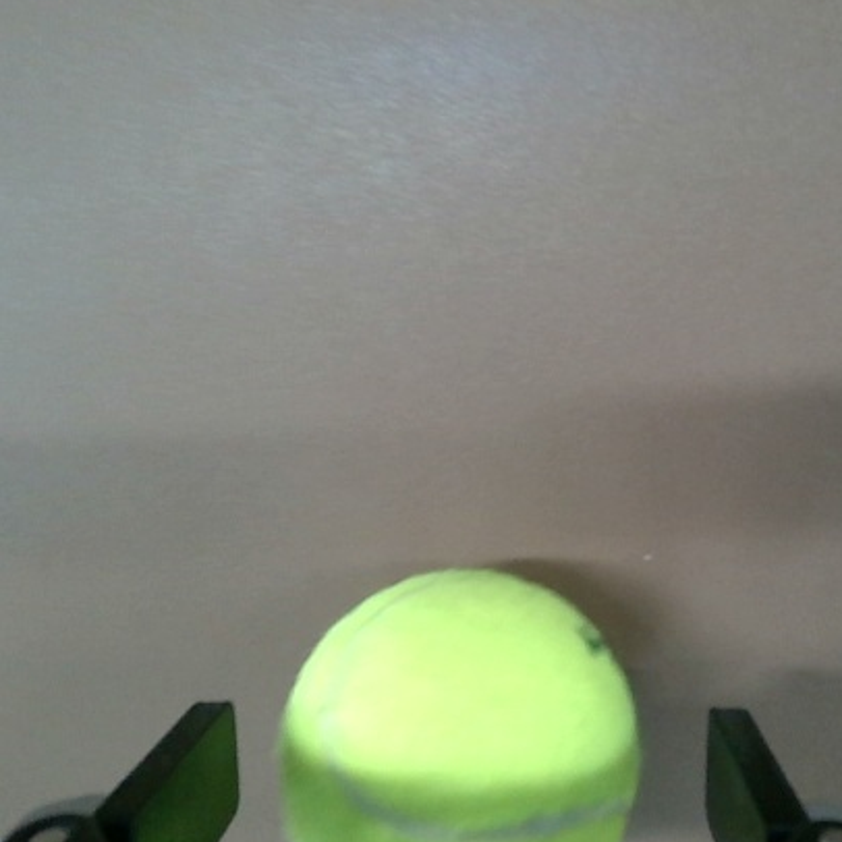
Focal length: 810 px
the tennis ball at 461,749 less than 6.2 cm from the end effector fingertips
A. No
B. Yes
B. Yes
